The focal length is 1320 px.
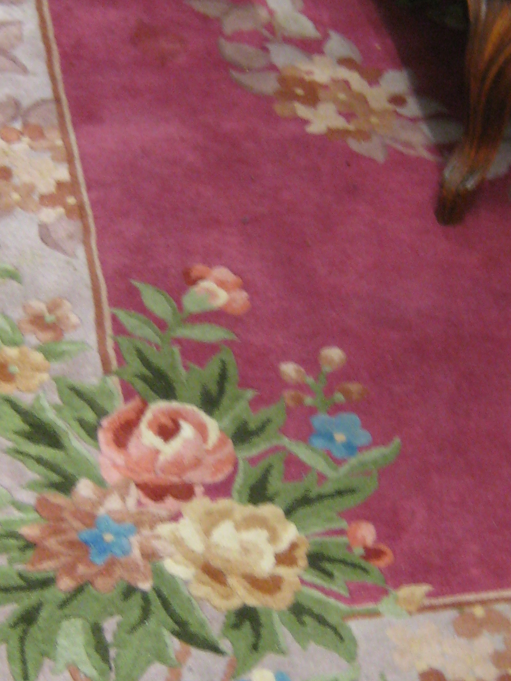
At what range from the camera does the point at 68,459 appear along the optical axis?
136 cm

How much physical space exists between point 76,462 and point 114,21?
2.43 feet

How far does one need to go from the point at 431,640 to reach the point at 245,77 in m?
0.85

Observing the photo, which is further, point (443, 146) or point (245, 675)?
point (443, 146)

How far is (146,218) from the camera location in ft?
5.26

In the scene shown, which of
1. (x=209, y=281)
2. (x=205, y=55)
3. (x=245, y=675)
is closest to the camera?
(x=245, y=675)

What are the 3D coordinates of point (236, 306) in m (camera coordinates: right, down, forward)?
(-0.02, -0.04, 1.53)

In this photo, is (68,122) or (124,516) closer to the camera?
(124,516)

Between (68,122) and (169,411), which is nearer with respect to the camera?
(169,411)

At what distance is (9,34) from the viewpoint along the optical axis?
1.79m

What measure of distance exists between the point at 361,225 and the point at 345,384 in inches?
10.2

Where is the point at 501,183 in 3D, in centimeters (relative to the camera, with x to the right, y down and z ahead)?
(32, -20, 175)

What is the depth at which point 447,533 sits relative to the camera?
137 cm

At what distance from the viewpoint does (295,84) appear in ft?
5.92

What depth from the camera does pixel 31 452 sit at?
53.5 inches

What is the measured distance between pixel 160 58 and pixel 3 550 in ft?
2.60

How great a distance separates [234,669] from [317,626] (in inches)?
3.8

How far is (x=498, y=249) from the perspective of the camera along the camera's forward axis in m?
1.66

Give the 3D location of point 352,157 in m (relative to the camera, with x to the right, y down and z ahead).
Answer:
(0.13, -0.24, 1.73)

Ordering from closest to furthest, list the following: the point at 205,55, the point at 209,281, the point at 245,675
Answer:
the point at 245,675 < the point at 209,281 < the point at 205,55

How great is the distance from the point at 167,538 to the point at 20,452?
181 millimetres

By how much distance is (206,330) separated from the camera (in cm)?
149

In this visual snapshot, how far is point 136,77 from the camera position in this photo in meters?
1.77
